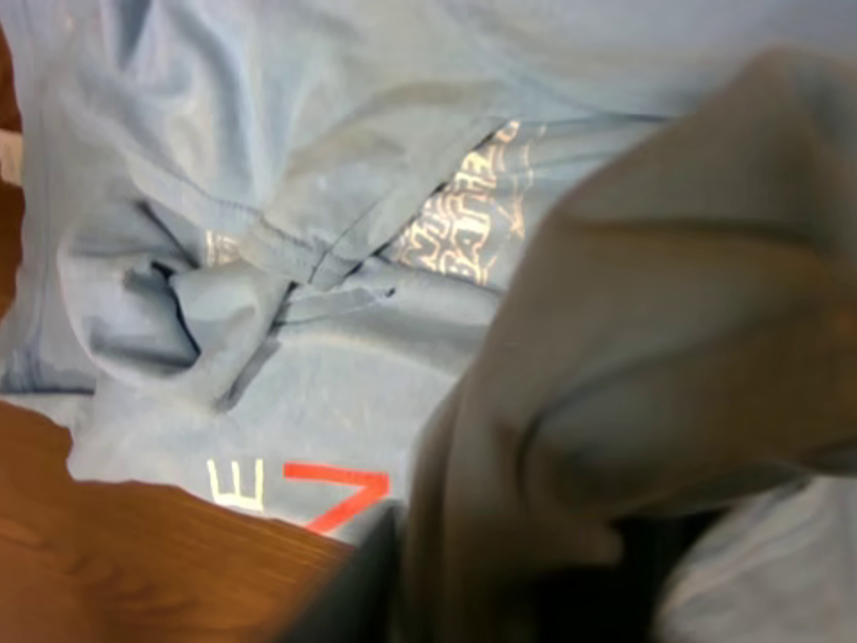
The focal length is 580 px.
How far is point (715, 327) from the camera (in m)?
0.155
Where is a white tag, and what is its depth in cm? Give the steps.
Pixel: (9, 140)
Edge pixels: (8, 131), (8, 183)
Apparent size = 183 − 131 = 52 px
True size ≈ 2.7 cm
Depth = focal length × true size ÷ apparent size = 580 × 2.7 ÷ 52 = 30.1 cm
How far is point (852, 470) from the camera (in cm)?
15.7
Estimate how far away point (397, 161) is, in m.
0.202
